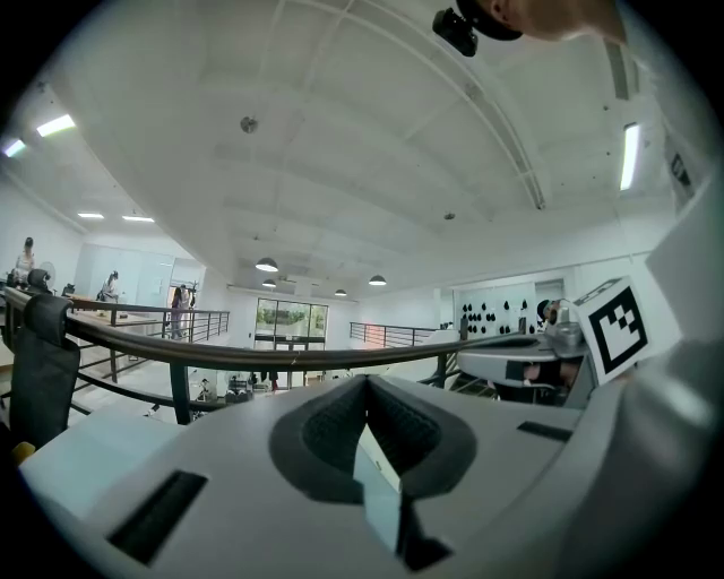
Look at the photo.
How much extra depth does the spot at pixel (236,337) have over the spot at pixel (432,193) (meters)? approx. 2.97 metres
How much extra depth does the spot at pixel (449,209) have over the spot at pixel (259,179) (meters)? approx. 0.61 metres
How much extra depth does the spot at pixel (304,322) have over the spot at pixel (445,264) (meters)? approx. 3.05 metres
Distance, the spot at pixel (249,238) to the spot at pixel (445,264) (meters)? approx. 5.84 metres
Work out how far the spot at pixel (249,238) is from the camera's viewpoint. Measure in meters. approx. 4.65 metres
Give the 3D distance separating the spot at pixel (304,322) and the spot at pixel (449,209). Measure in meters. approx. 6.85 metres
